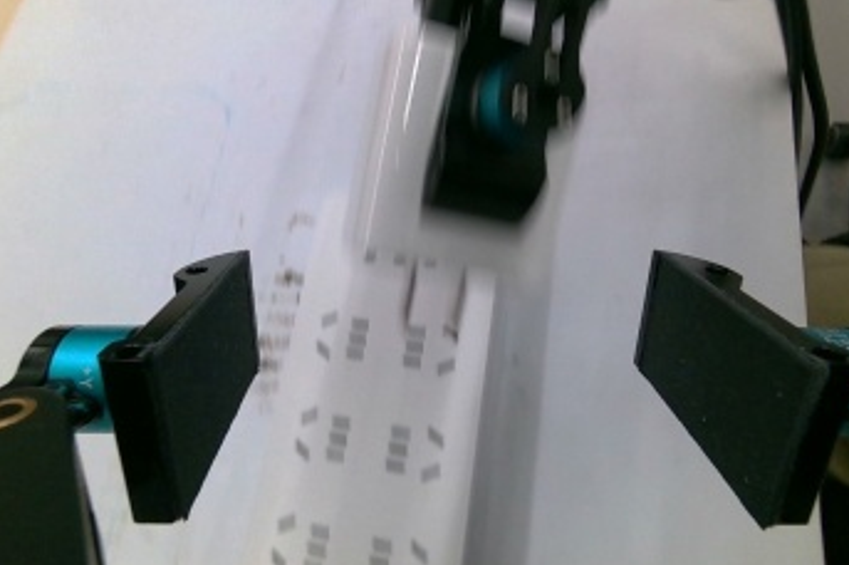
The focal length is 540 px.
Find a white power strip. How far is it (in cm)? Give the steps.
Pixel: (362, 506)
Edges: (280, 390), (476, 430)
Span in pixels = √((476 − 280)² + (430 − 390)²) = 200 px
Real span ≈ 8.5 cm
Depth = focal length × real span ÷ span in pixels = 540 × 8.5 ÷ 200 = 22.9 cm
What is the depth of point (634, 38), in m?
0.31
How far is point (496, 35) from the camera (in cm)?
16.3
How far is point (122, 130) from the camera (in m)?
0.35
